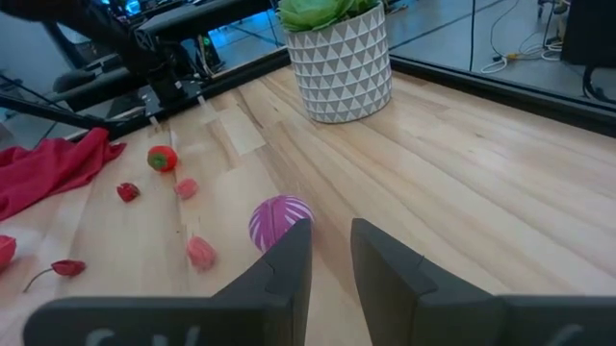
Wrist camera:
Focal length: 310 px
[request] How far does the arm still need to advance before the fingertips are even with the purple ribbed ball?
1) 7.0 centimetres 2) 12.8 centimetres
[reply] 2
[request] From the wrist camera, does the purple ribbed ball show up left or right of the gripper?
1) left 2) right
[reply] 1
